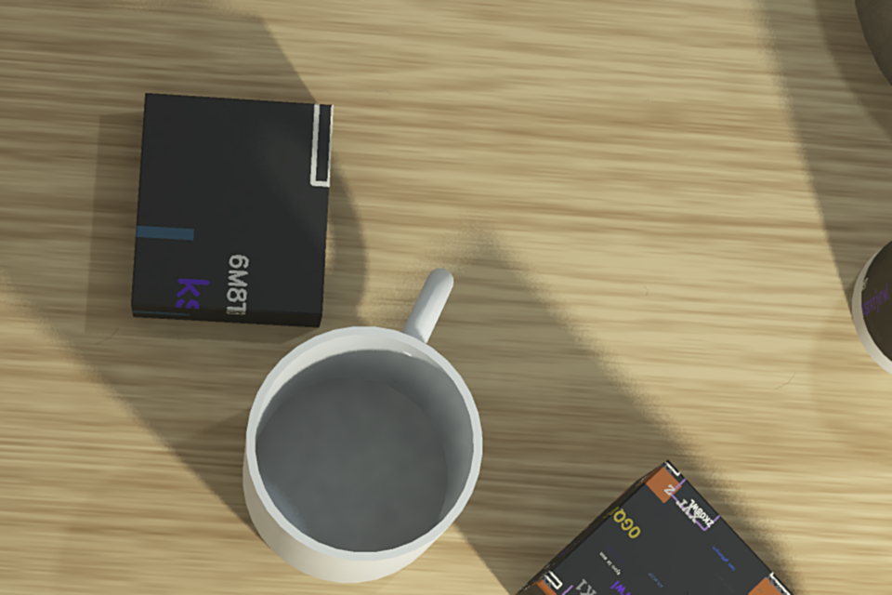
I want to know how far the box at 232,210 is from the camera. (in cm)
Looks like 97.0 cm.
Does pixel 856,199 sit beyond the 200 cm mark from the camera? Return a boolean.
False
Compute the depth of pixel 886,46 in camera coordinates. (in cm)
Pixel 886,46 sits about 101.6 cm away.
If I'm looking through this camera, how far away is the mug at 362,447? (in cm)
The mug at 362,447 sits about 98.3 cm away.
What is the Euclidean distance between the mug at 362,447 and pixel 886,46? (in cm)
I get 26.7 cm.
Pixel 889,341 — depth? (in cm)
98.2 cm.
